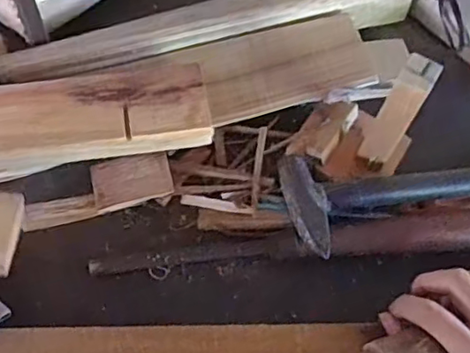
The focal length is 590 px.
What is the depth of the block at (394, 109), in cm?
42.4
